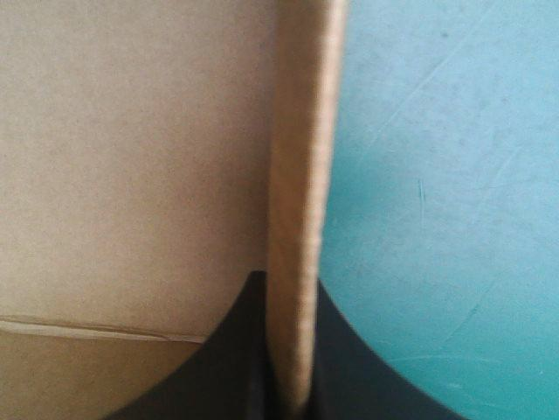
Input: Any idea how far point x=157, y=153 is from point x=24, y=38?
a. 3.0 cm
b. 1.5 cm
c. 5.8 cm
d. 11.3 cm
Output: c
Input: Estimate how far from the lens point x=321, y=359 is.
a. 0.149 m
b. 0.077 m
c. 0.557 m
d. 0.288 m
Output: b
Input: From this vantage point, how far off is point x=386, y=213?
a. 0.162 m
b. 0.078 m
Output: a
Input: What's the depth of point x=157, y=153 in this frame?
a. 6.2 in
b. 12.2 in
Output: a
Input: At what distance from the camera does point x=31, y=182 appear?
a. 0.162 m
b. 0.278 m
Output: a
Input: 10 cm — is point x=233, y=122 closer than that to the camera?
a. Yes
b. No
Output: b
